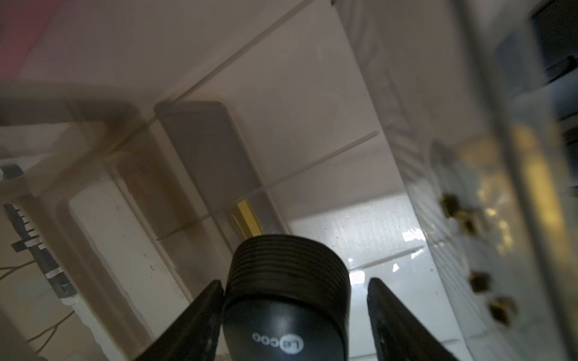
is pixel (x=258, y=308) more distant from the lens than pixel (x=297, y=146)
No
how far away is the black mouse at (x=288, y=300) from the camera in this shot
73 millimeters
Not the pixel distance, the real one: how far is the black mouse at (x=288, y=300) from pixel (x=290, y=262)?
12 millimeters
What is the direct line distance between pixel (x=362, y=112) and pixel (x=376, y=148)?
28 millimeters
Could you estimate how far pixel (x=376, y=148) is from the camera?
158 millimeters
pixel (x=414, y=197) vs pixel (x=290, y=262), which is further away
Pixel (x=414, y=197)
What's the distance from my viewpoint to pixel (x=362, y=112)?
154 millimeters
How far is pixel (x=339, y=132) from where the picture was taken?
163 millimeters
